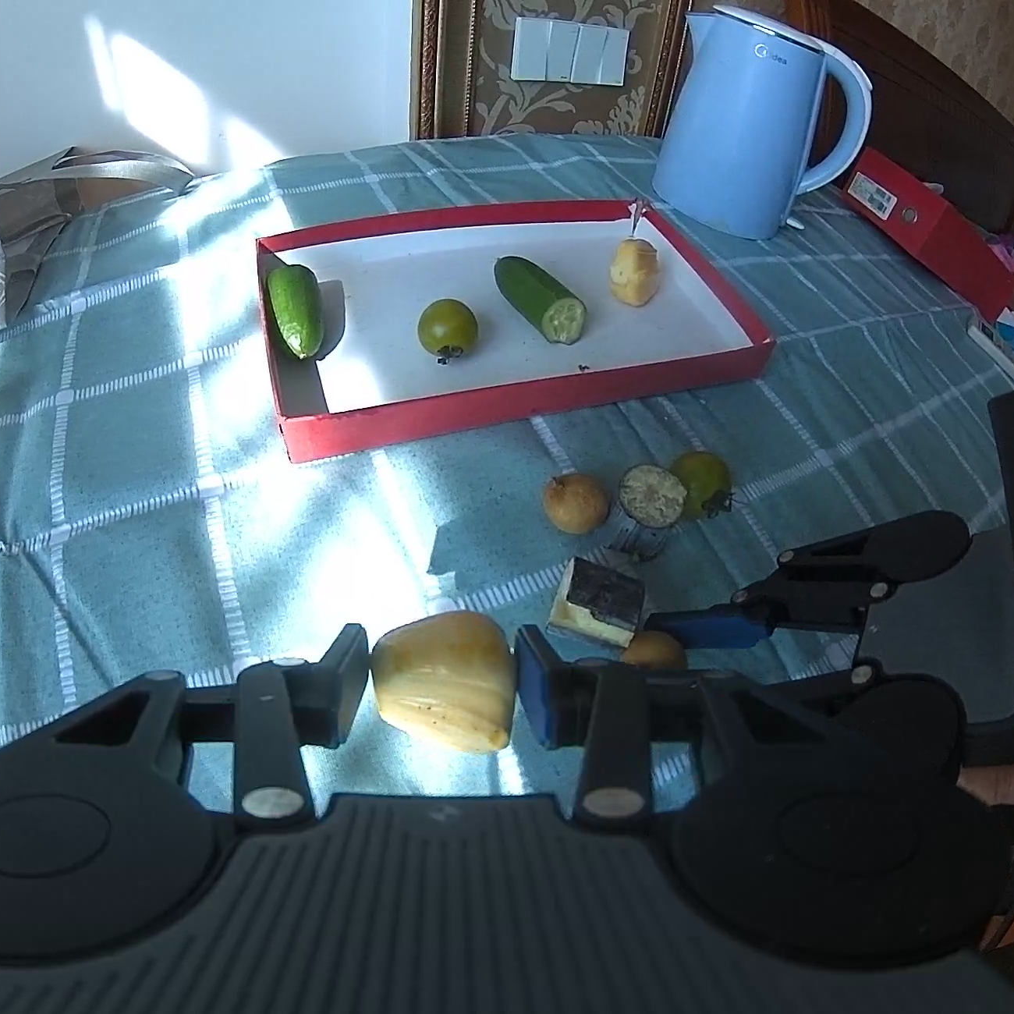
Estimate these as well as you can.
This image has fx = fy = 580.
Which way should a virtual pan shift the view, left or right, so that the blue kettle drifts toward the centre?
right
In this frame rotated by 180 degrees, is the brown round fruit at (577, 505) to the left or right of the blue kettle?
right
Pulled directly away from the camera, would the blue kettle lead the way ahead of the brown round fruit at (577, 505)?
yes
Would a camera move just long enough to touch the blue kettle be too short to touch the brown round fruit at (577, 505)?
no
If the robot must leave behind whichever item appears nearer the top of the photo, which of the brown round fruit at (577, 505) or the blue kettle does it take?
the brown round fruit
